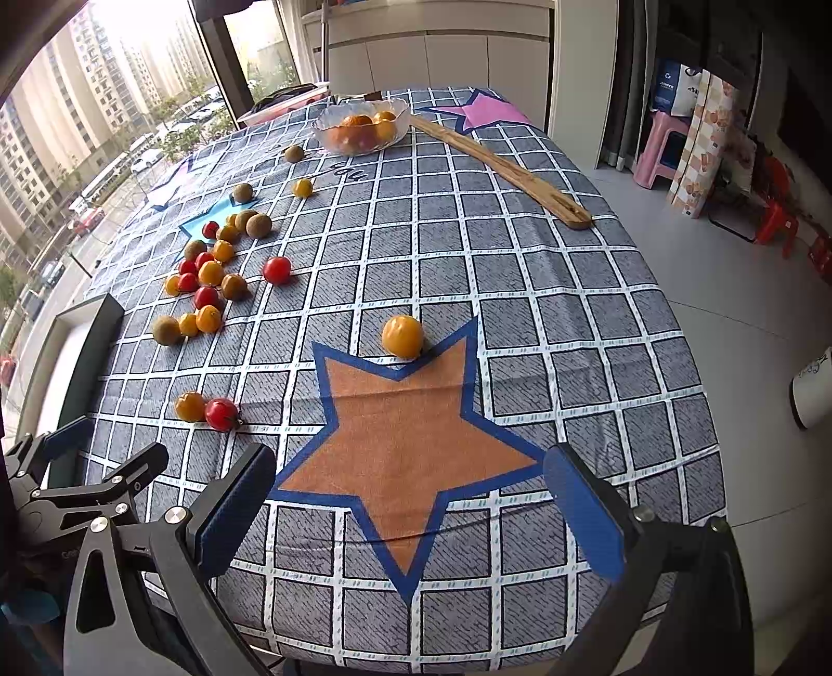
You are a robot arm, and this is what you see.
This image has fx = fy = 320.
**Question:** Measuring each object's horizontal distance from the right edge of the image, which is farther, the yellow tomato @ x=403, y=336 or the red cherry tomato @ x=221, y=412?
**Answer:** The red cherry tomato.

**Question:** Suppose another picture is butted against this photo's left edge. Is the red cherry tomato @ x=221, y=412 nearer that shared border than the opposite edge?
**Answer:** Yes.

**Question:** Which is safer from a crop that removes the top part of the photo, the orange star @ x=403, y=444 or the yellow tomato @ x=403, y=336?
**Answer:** The orange star.

